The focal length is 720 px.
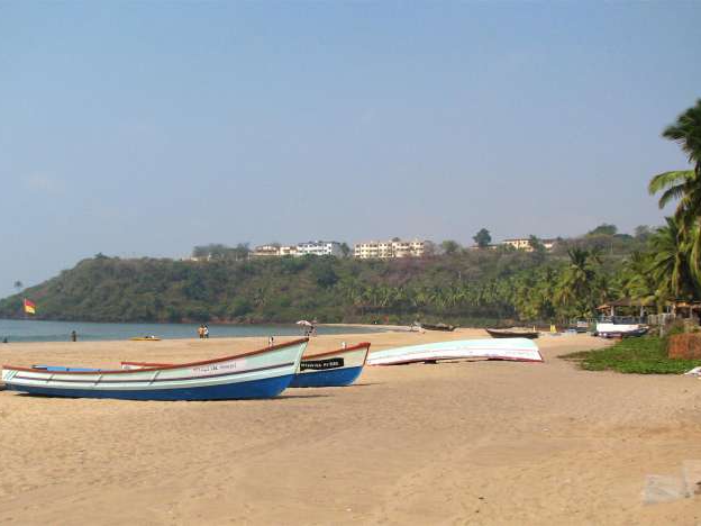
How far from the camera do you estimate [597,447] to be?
34.3ft

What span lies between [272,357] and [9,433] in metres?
6.03

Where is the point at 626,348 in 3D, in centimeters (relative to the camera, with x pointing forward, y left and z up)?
(3465, -1305, -407)

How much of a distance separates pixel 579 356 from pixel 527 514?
28097mm

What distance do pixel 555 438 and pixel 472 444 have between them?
144 cm

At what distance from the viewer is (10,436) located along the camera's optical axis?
39.1 ft

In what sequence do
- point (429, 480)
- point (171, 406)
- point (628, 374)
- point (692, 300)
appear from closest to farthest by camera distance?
point (429, 480), point (171, 406), point (628, 374), point (692, 300)

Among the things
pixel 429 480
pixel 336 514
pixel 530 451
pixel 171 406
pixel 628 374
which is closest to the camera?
pixel 336 514

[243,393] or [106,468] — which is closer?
[106,468]

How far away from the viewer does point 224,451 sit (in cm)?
1076

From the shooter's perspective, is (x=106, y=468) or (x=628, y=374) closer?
(x=106, y=468)

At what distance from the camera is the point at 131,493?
822cm

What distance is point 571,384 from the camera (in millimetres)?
20549

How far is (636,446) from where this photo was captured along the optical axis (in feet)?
33.9

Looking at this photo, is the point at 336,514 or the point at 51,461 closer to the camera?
the point at 336,514

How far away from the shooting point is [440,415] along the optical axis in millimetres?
14504

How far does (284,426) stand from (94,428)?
3.40m

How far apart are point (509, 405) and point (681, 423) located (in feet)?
13.9

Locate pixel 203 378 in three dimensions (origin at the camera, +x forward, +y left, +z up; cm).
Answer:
(1648, 337, -265)

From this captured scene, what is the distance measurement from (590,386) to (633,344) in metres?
19.8

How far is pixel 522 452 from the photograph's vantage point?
10439mm

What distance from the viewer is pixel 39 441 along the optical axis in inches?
453

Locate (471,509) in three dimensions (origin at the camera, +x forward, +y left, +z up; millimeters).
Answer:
(7416, -1231, -2520)
